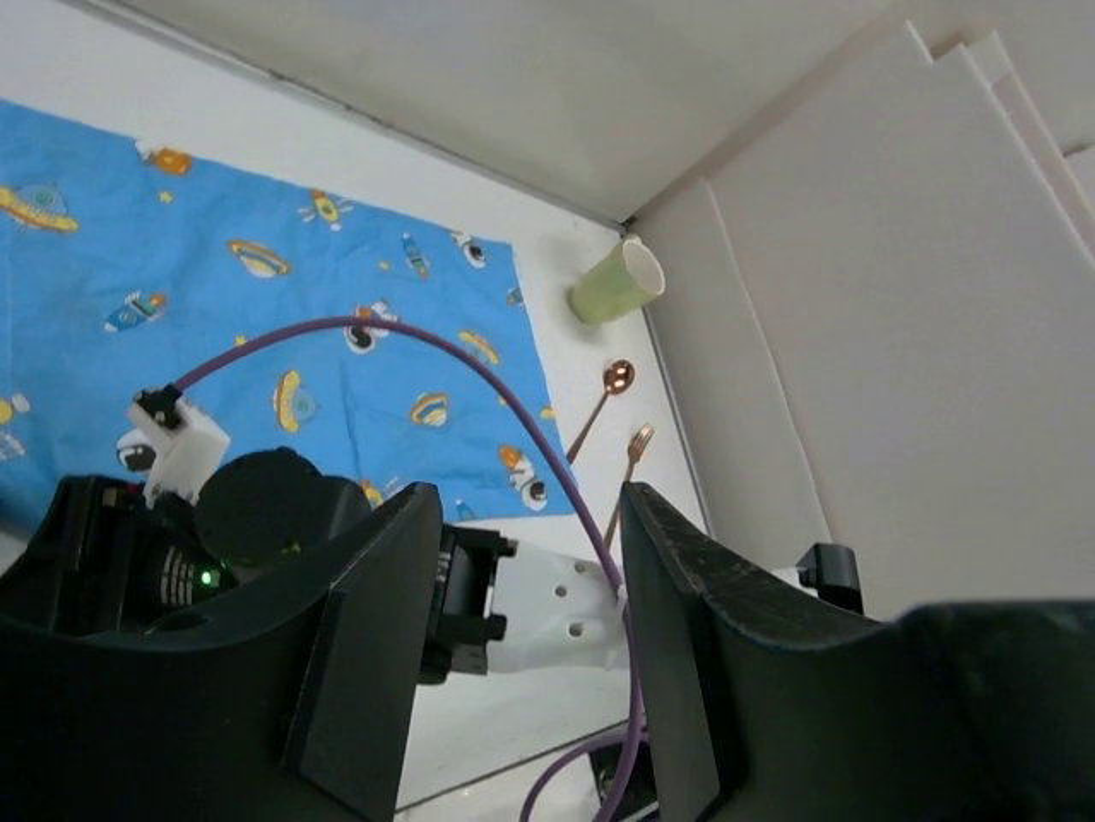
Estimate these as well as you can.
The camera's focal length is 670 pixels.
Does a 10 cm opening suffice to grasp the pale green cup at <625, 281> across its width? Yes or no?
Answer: yes
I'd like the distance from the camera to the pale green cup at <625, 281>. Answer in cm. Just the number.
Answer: 85.3
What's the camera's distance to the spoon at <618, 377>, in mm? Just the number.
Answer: 916
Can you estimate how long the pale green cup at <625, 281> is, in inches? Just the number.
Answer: 4.9
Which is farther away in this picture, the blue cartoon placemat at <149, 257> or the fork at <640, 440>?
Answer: fork
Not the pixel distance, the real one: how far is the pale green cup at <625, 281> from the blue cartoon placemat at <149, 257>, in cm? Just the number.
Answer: 52.7
